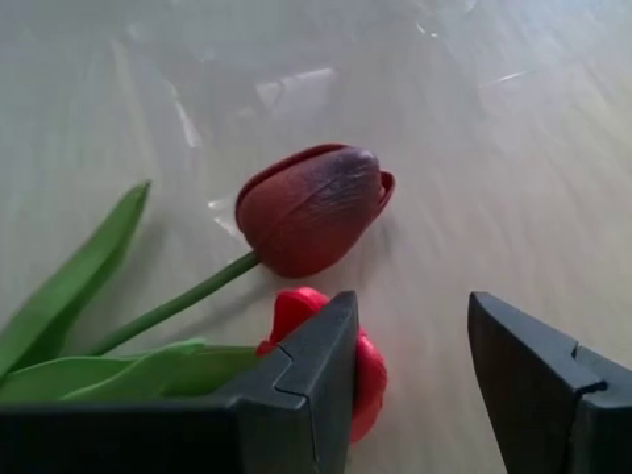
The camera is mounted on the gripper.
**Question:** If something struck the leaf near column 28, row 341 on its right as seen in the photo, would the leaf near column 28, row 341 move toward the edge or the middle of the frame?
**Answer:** The edge

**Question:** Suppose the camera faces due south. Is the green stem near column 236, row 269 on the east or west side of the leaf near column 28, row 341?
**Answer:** West

